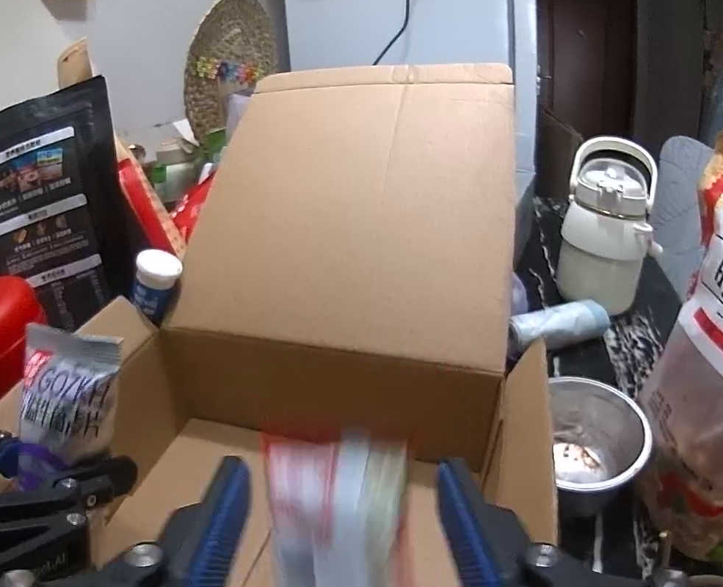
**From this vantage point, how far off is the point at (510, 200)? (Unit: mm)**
277

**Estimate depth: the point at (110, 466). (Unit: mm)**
163

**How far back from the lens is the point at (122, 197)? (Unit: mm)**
298

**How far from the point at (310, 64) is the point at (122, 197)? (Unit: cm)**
70.9

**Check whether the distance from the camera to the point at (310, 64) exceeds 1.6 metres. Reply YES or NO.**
NO.

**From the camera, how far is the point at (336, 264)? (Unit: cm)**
28.6

